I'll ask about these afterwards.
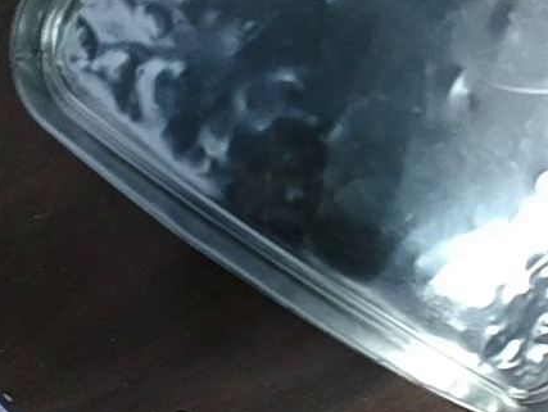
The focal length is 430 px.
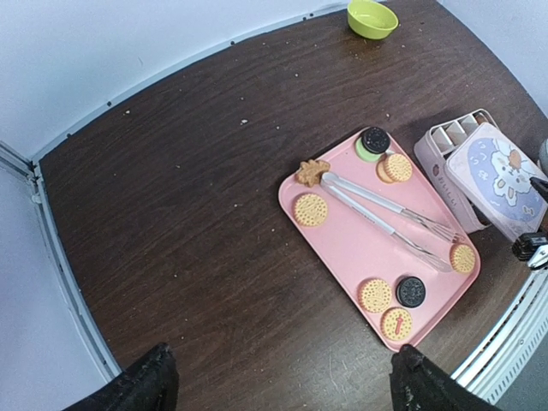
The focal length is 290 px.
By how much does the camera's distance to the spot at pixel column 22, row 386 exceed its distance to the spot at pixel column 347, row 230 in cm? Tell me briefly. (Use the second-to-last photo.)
About 2.6 cm.
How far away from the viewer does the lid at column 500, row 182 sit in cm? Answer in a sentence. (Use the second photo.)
Its depth is about 35.0 cm.
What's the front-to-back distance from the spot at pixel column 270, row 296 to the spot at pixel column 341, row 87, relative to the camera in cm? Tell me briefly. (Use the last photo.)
10.6 cm more distance.
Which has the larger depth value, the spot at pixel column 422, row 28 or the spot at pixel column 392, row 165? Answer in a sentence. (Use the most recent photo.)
The farther one is the spot at pixel column 422, row 28.
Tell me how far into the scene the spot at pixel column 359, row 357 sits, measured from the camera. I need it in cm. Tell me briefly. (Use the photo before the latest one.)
Approximately 11.2 cm.
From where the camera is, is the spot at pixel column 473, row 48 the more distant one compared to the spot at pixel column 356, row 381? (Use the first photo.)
no
